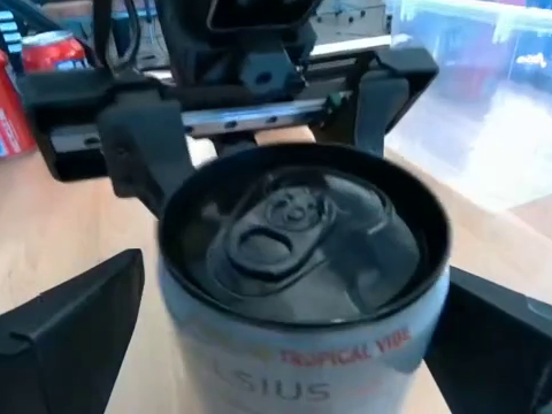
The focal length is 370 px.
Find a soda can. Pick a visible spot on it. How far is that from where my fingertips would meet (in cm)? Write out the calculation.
Where the fingertips would meet: pixel (274, 271), depth: about 10.9 cm
Soda can: pixel (305, 240), depth: about 8.3 cm
Ahead = object depth - fingertip depth = 8.3 - 10.9 = -2.6 cm
Right of the fingertips: about 0.4 cm
Down from the fingertips: about -1.1 cm
Total distance = sqrt(ahead^2 + right^2 + down^2) = sqrt((-2.6)^2 + 0.4^2 + (-1.1)^2) = 2.9 cm
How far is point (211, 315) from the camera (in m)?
0.071
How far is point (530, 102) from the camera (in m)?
0.250
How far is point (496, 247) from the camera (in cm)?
27.2
